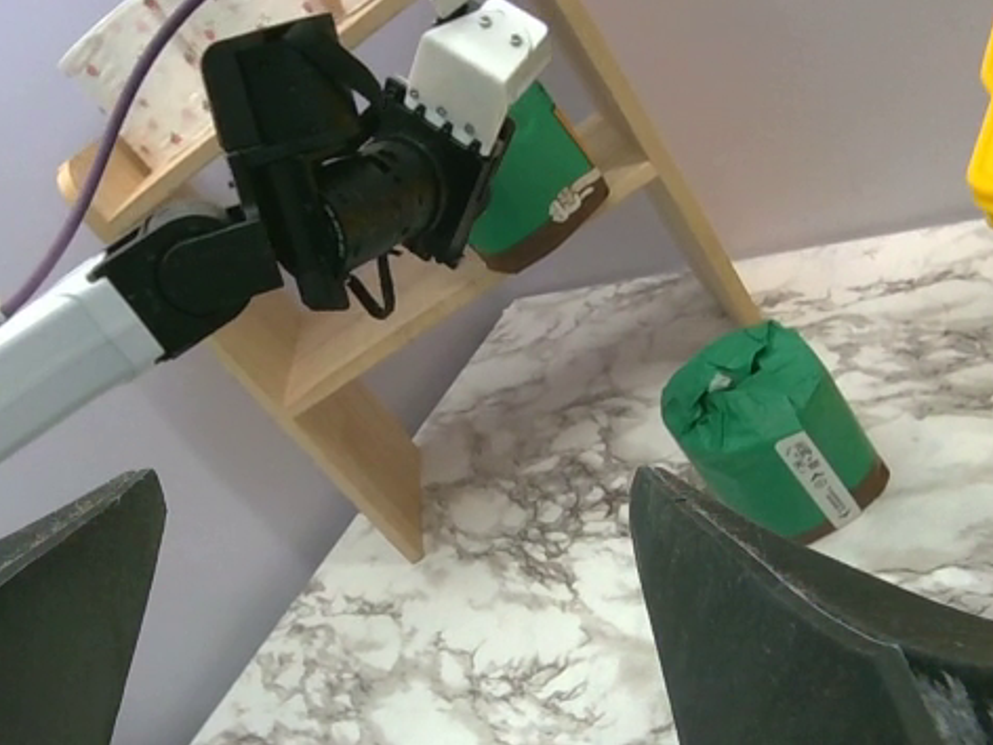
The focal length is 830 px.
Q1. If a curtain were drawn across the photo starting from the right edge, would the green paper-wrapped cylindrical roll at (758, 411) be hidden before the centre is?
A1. Yes.

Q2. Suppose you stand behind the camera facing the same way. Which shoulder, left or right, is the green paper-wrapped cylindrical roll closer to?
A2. Right.

